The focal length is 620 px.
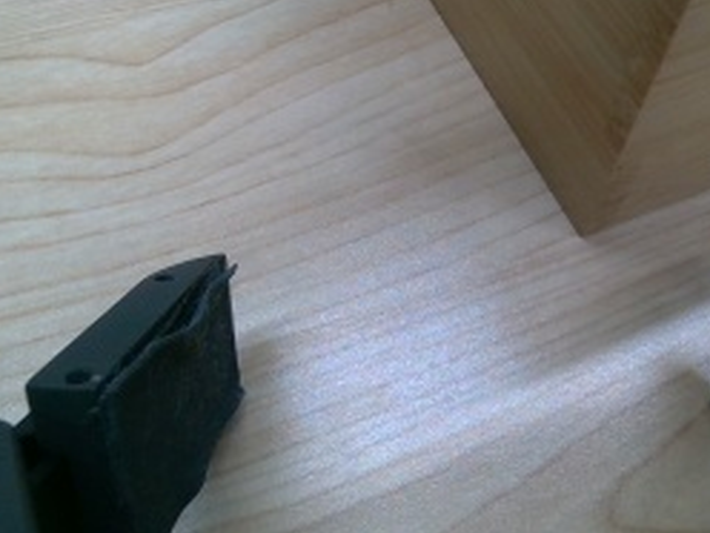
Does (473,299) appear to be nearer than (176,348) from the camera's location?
No

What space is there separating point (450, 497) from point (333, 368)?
28 millimetres

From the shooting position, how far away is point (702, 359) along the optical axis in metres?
0.10

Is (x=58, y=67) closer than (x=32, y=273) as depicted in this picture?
No

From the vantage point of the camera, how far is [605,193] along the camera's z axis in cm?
9.9

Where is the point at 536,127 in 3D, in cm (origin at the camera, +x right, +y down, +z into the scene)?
(3.4, -2.6, 11.3)

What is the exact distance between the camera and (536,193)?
11.6cm

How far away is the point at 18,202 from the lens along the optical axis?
0.12 metres

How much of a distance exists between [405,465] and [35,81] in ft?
0.37

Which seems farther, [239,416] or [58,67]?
[58,67]

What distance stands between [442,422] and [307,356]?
0.082 feet

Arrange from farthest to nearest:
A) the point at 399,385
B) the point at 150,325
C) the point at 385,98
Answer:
the point at 385,98
the point at 399,385
the point at 150,325

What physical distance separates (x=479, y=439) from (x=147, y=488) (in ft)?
0.16

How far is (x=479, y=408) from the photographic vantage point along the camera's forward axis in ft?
0.32

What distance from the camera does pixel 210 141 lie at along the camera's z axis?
12.8cm

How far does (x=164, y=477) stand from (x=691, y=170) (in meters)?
0.10

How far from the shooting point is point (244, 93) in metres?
0.13

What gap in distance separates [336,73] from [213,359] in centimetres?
7.5

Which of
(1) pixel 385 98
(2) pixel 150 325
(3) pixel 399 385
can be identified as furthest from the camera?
(1) pixel 385 98

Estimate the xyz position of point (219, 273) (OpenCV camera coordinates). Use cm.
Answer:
(-1.9, 0.1, 9.0)

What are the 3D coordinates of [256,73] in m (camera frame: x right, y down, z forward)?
(-0.021, -0.041, 0.136)

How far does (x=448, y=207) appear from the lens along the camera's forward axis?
116mm

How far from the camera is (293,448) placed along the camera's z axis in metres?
0.10
